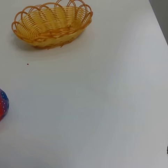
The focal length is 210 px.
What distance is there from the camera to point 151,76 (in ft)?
1.401

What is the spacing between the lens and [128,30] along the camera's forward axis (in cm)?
51.2

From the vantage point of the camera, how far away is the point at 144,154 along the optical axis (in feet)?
1.093

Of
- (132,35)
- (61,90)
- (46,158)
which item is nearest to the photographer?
(46,158)

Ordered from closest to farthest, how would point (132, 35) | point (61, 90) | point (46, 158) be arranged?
point (46, 158) < point (61, 90) < point (132, 35)

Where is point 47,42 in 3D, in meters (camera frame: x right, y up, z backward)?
(-0.075, 0.085, -0.439)

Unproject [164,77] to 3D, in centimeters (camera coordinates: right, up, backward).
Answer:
(15.7, 1.3, -42.6)

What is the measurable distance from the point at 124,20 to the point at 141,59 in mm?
137

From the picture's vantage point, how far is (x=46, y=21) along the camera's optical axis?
48.5 centimetres

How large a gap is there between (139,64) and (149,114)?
11.9 centimetres

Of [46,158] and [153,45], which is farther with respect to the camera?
[153,45]

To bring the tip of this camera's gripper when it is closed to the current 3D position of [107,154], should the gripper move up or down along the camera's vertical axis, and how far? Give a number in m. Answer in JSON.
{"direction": "down", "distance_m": 0.079}

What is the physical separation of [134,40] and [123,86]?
0.446ft

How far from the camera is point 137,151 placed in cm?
33.6

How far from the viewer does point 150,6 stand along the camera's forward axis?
576mm

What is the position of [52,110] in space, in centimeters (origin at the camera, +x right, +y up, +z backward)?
(-5.6, -4.6, -37.8)

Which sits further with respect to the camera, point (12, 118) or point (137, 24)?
point (137, 24)

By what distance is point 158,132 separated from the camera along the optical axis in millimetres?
355

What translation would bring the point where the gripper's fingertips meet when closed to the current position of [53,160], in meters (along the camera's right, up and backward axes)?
(-0.046, -0.086, -0.205)

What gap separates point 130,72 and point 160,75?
0.058m

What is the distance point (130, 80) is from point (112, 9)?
23.8cm

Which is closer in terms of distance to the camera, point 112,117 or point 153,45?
point 112,117

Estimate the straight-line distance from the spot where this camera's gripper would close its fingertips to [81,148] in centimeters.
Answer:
22.8

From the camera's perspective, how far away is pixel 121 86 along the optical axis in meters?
0.411

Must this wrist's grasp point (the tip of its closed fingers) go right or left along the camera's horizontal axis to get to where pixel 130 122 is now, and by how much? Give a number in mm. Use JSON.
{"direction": "right", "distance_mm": 79}

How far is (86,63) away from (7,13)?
265 mm

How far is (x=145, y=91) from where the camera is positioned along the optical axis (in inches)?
15.96
